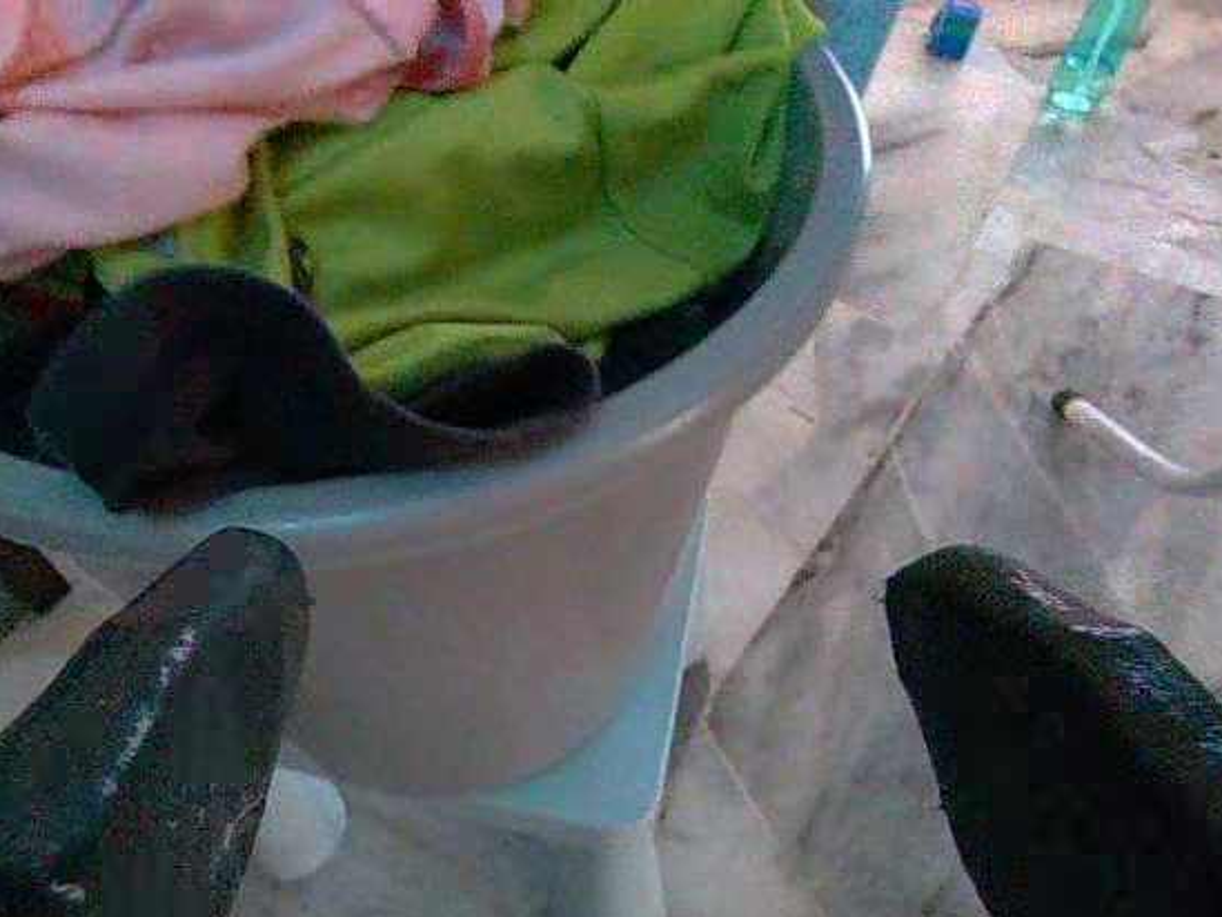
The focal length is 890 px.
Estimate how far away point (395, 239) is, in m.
0.232
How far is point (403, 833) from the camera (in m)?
0.693
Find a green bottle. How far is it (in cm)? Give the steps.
Position in the image: (1105, 38)
Endpoints: (1073, 40), (1121, 64)
Apparent size = √((1121 - 1073)² + (64 - 40)²) = 54 px
True size ≈ 6.7 cm
Depth = focal length × true size / apparent size = 890 × 6.7 / 54 = 110.4 cm
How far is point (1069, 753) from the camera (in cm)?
7.2
